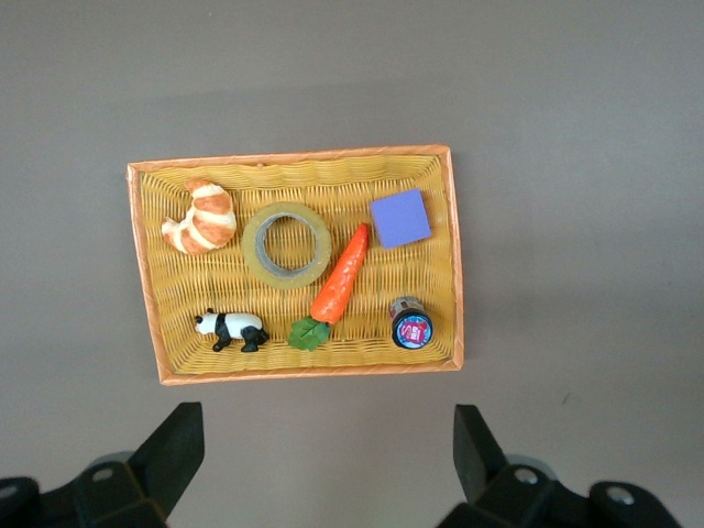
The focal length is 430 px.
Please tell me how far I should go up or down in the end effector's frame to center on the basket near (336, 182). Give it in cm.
14.1 up
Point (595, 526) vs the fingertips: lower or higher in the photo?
Lower.
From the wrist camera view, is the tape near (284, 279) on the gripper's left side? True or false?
True.
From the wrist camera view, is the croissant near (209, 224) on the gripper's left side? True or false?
True.
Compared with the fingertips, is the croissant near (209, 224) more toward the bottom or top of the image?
Top.
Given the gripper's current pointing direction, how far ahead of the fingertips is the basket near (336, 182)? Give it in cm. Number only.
41.5
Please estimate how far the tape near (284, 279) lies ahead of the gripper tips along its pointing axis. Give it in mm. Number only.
380
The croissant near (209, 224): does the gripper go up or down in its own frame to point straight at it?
up
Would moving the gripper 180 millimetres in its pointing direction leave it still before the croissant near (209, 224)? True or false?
True.
